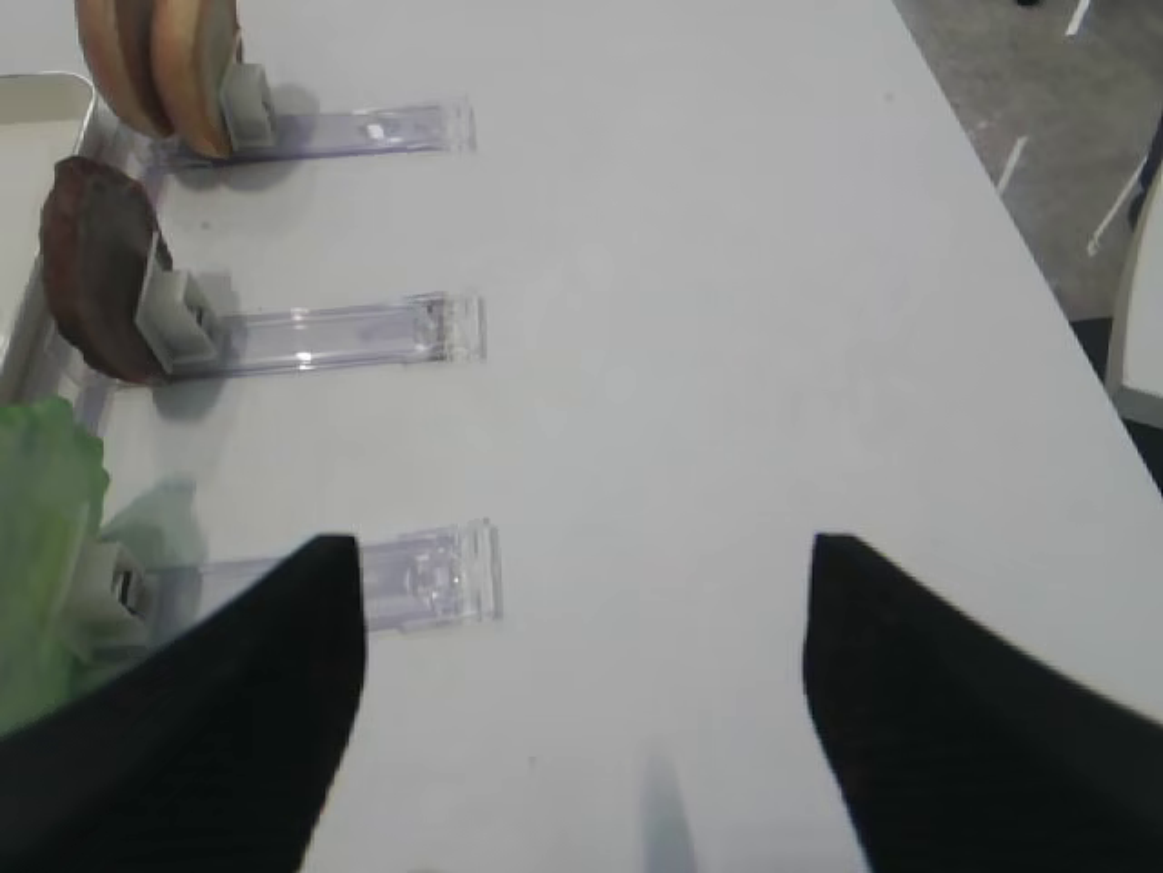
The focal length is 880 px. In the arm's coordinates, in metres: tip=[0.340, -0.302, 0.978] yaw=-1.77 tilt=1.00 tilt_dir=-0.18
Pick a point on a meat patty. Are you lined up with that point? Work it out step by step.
Meat patty: pixel (100, 268)
Spot straight below the gripper: (596, 855)
Error right in the image ~ -0.185 m
Error up in the image ~ 0.190 m
Image right, in the arm's axes = (cos(yaw), sin(yaw)) = (cos(-1.77), sin(-1.77)) = (-0.198, -0.980)
Image up, in the arm's axes = (-sin(yaw), cos(yaw)) = (0.980, -0.198)
Move = error right * image right + error up * image up = -0.185 * (-0.198, -0.980) + 0.190 * (0.980, -0.198) = (0.223, 0.144) m
Target = tip + move = (0.340, -0.302) + (0.223, 0.144) = (0.563, -0.158) m
Length of the move = sqrt(0.223**2 + 0.144**2) = 0.265 m
Lined up (within 0.02 m)? 0.265 >= 0.02, so no
